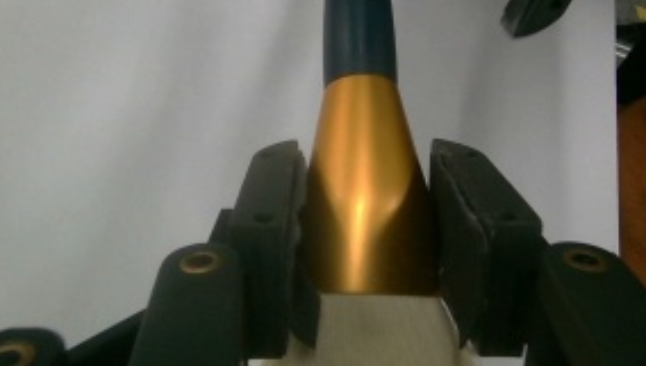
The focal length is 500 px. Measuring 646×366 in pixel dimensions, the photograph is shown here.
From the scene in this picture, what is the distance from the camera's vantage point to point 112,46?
201mm

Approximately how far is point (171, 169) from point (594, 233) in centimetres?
17.8

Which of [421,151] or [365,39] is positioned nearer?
[365,39]

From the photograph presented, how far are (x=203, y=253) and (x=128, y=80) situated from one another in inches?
5.86

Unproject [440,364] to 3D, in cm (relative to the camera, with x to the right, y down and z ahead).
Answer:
(1.7, 2.7, 7.6)

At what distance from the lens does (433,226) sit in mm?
88

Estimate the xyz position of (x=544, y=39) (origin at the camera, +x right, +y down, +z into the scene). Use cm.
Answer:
(11.9, -7.7, 26.1)

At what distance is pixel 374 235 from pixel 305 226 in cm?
1.3

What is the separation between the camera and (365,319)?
77 mm

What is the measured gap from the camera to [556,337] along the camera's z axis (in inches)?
2.64

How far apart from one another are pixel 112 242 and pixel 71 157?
0.036 metres

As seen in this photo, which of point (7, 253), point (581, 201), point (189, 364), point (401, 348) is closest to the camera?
point (189, 364)

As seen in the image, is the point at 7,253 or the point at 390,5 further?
the point at 7,253

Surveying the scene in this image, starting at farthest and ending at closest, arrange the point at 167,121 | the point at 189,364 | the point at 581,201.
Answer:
1. the point at 581,201
2. the point at 167,121
3. the point at 189,364

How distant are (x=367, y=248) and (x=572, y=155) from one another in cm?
18.8

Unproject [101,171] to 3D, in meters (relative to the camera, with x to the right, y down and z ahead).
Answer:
(-0.080, -0.004, 0.178)

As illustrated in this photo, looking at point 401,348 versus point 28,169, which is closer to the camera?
point 401,348

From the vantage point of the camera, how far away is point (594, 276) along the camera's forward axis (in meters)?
0.065

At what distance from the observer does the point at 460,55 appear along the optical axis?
24.1 cm

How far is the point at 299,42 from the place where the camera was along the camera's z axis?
0.223 meters

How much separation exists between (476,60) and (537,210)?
80 millimetres

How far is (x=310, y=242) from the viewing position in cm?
8.4

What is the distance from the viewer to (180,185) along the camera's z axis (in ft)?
0.599
